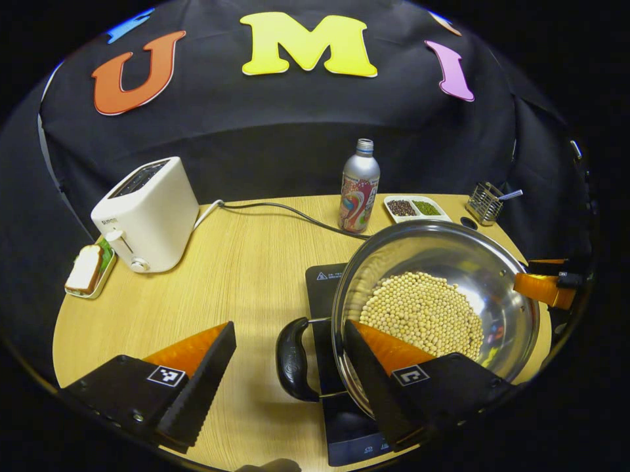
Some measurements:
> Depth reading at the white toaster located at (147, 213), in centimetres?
~21.1cm
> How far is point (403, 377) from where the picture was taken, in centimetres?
~6.4cm
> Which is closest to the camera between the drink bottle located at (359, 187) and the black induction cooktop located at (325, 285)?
The black induction cooktop
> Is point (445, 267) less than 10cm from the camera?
No
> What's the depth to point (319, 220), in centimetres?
~38.4cm
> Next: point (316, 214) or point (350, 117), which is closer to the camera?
Point (316, 214)
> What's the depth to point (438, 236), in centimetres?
~22.2cm
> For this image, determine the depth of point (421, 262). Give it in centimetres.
~24.0cm
